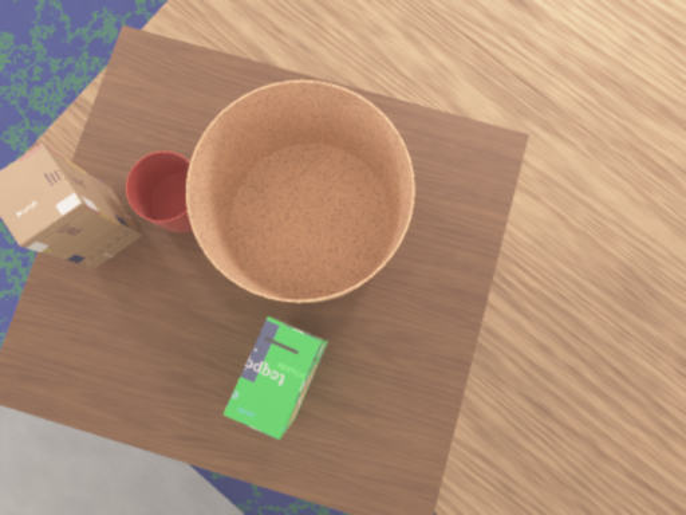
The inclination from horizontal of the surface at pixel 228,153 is 86 degrees.
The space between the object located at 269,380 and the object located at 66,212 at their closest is 7.2 inches.
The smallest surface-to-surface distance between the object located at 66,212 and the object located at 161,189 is 0.7 inches.
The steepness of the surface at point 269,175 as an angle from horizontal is 0 degrees.
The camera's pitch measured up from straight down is 9 degrees.
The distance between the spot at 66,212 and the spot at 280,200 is 8.6 inches.
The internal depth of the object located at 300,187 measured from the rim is 5.0 inches.
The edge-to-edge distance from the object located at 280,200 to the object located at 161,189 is 0.5 inches.
